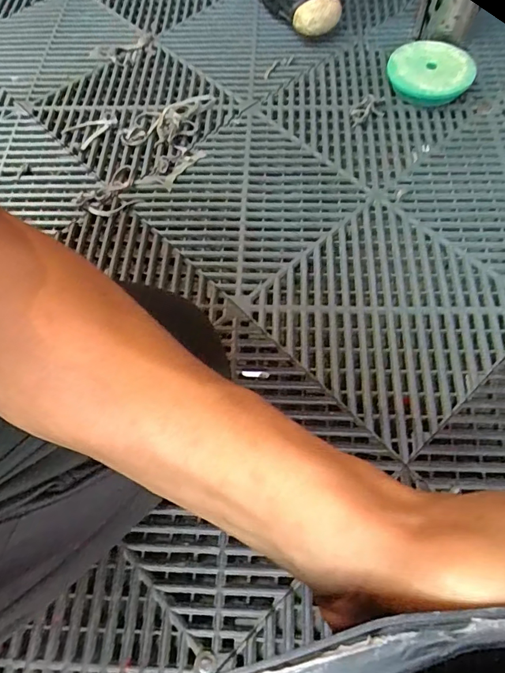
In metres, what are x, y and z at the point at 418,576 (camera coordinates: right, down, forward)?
(0.050, 0.072, 0.138)

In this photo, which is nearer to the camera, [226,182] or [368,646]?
[368,646]

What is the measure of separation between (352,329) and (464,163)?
0.794 feet

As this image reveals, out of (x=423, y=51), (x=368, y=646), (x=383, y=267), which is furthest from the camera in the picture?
(x=423, y=51)

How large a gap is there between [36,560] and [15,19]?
0.765m

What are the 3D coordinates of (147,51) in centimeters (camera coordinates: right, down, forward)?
(-14.2, -38.6, 62.5)

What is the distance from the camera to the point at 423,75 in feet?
1.818

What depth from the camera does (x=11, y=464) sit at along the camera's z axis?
25.5 cm

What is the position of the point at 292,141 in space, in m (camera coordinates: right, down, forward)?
(0.046, -0.222, 0.526)

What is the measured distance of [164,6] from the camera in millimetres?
740

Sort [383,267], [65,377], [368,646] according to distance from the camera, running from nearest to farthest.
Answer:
1. [368,646]
2. [65,377]
3. [383,267]

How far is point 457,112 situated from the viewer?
55.0 cm

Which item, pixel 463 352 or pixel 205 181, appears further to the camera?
pixel 205 181

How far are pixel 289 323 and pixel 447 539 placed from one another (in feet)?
0.980

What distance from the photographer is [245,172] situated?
0.516 metres

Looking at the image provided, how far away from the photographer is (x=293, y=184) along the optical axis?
50.5 centimetres

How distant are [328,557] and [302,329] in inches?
11.09

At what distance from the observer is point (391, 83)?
1.831 feet

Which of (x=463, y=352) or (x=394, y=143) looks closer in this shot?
(x=463, y=352)

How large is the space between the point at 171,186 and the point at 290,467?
0.413m

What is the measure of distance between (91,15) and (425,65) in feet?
1.621

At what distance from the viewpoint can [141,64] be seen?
2.005 feet

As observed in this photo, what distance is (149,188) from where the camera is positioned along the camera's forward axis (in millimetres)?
509
